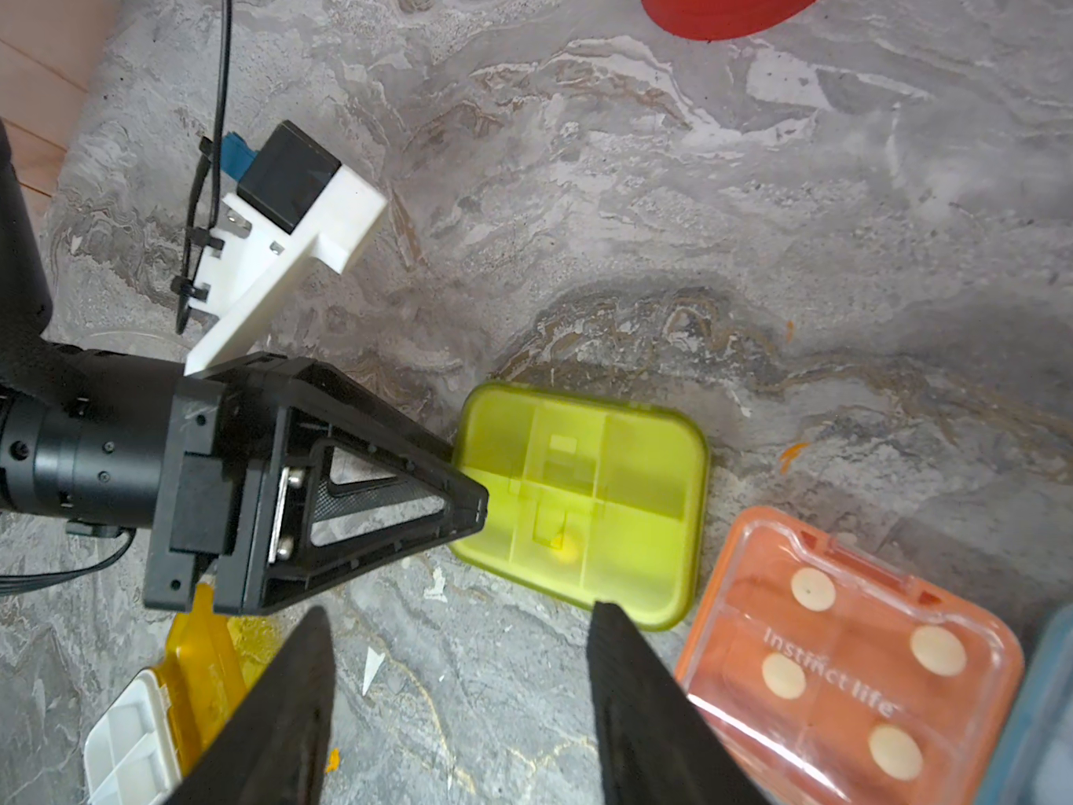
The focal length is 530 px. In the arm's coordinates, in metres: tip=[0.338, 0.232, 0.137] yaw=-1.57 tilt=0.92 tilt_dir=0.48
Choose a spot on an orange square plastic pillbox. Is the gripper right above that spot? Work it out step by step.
Orange square plastic pillbox: at (851, 678)
Going straight down, the gripper lands at: (627, 586)
Error right in the image ≈ 0.060 m
Error up in the image ≈ -0.020 m
Image right, in the arm's axes = (cos(yaw), sin(yaw)) = (cos(-1.57), sin(-1.57)) = (0.001, -1.000)
Image up, in the arm's axes = (-sin(yaw), cos(yaw)) = (1.000, 0.001)
Move = error right · image right + error up · image up = 0.060 · (0.001, -1.000) + (-0.020) · (1.000, 0.001) = (-0.020, -0.060) m
Goal = tip + move = (0.338, 0.232) + (-0.020, -0.060) = (0.318, 0.172) m
Length of the move = √((-0.020)² + (-0.060)²) = 0.063 m
Lined up (within 0.02 m)? 0.063 ≥ 0.02, so no
